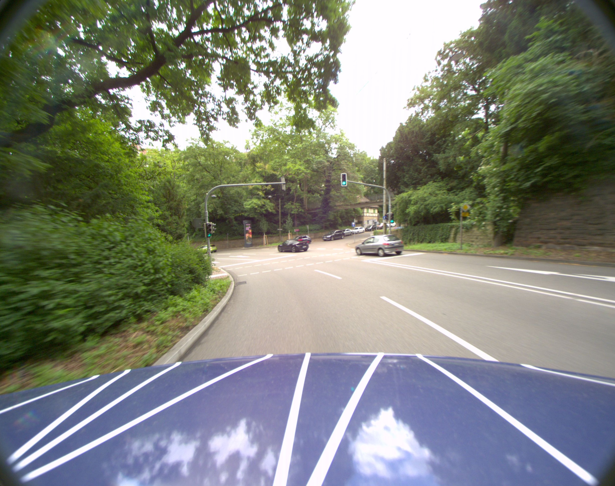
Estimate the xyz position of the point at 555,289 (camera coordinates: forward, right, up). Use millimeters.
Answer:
(5471, 6245, -1108)

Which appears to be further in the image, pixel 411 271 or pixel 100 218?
pixel 411 271

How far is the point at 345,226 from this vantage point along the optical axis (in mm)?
52952

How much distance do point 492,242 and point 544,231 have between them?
295 centimetres

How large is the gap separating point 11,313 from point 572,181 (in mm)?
15793

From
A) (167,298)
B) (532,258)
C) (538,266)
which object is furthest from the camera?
(532,258)

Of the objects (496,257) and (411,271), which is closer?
(411,271)

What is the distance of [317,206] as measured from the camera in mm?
54368

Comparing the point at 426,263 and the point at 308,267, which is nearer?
the point at 426,263

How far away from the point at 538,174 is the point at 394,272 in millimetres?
7941

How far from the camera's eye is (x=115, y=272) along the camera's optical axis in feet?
13.7

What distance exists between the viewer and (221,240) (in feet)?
139

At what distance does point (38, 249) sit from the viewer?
10.4 feet

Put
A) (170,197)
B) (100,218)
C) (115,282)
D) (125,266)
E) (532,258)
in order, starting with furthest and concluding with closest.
1. (170,197)
2. (532,258)
3. (100,218)
4. (125,266)
5. (115,282)

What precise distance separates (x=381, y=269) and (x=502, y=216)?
7058 millimetres

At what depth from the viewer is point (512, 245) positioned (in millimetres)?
11419

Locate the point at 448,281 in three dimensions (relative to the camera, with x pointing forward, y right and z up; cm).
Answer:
(707, 456, -118)

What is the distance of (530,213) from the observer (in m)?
10.4

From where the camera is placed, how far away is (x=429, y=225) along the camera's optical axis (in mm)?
18810

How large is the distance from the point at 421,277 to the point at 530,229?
7.14 meters

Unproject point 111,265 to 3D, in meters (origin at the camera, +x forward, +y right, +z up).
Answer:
(4.03, -3.69, -0.38)

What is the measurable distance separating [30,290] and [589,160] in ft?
52.5

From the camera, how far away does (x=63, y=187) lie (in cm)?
710
